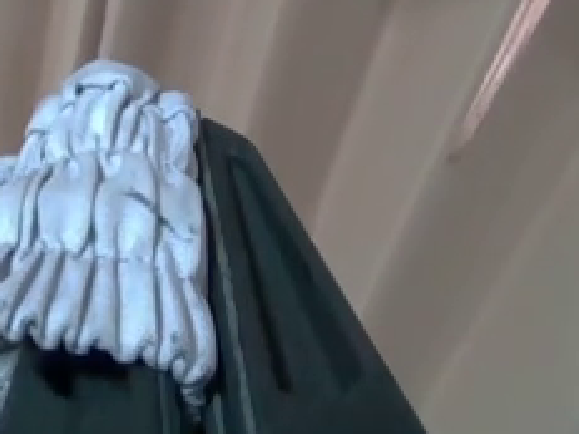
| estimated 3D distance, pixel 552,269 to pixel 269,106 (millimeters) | 293 |
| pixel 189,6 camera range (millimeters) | 776 |
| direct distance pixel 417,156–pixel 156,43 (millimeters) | 273 |
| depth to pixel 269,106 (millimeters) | 808 |
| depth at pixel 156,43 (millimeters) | 808 |
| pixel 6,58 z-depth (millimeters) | 876 |
